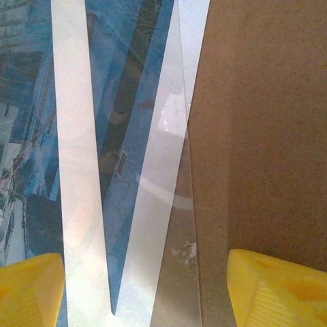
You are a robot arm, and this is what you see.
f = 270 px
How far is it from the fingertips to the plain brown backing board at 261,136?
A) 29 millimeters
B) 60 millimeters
B
